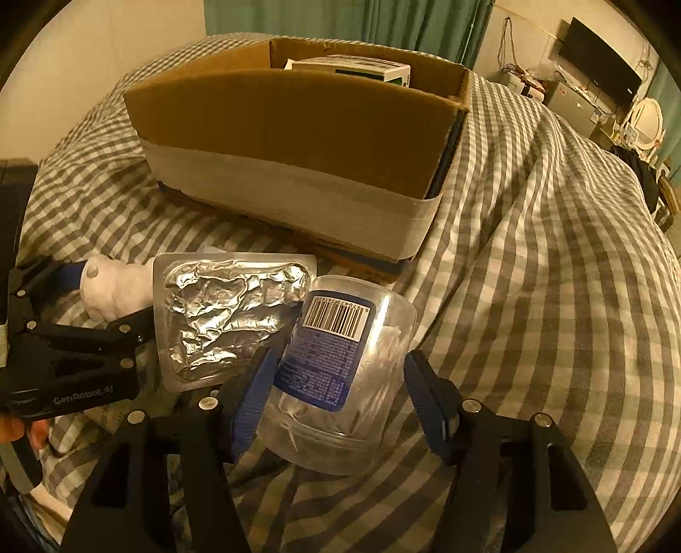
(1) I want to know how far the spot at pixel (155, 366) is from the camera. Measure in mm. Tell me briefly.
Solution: About 120 mm.
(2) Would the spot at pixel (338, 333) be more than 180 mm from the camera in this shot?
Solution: No.
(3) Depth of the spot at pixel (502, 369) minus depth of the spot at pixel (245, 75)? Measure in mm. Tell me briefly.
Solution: Looks like 24 mm.
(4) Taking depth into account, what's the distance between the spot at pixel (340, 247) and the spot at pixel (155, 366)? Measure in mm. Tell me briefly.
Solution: Roughly 130 mm.
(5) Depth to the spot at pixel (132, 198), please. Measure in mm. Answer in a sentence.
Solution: I'd say 174 mm.
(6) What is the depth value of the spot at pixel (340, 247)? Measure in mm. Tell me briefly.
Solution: Maybe 145 mm.
